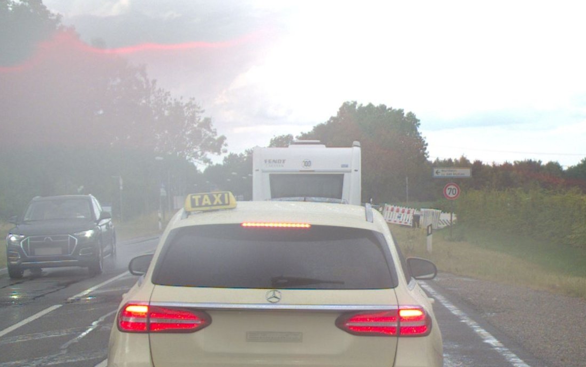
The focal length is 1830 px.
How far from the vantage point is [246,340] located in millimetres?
9202

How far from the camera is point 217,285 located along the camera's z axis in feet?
30.2

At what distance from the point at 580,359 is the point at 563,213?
4244 centimetres

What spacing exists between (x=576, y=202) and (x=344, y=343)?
47.3m

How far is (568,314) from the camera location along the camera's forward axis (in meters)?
25.3

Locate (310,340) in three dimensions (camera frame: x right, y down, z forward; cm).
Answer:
(9, 78, 921)

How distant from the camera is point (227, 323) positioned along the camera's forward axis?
9193 mm

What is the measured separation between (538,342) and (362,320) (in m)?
10.9

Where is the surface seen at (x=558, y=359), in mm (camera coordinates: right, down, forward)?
(2592, 1706, 17838)

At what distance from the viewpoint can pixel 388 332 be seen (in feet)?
30.1

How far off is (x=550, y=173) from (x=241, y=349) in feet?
192

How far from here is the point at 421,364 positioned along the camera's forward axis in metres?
9.19

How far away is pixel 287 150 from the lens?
38258mm

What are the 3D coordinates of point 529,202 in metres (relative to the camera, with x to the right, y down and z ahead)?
(8.85, 0.69, 68.66)

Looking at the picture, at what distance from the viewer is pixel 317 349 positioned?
9.19m

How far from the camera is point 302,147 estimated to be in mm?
38278
